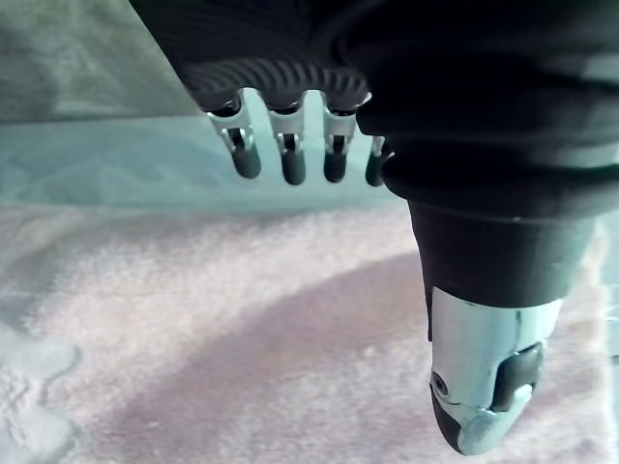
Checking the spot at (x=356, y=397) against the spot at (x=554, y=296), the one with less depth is the spot at (x=554, y=296).
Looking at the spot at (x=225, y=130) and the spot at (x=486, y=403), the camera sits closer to the spot at (x=486, y=403).
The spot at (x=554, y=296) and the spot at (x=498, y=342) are 0.016 m apart.
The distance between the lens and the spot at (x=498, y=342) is 0.069 m.
